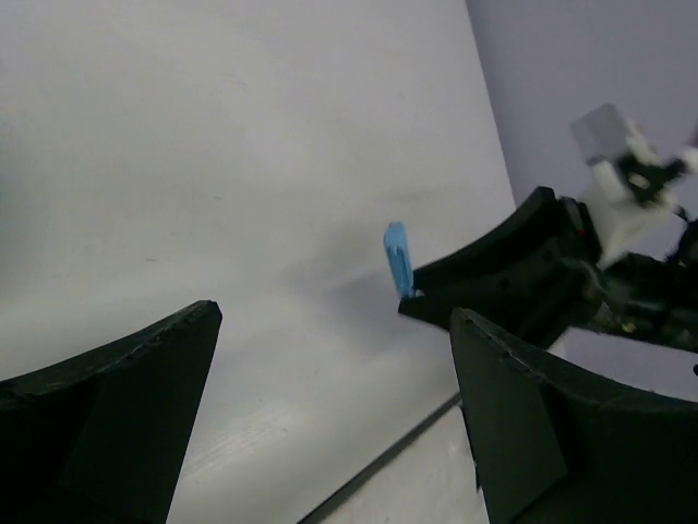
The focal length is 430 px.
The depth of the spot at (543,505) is 79 mm.
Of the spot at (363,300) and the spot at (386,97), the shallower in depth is the spot at (363,300).
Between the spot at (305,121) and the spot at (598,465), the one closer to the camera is the spot at (598,465).
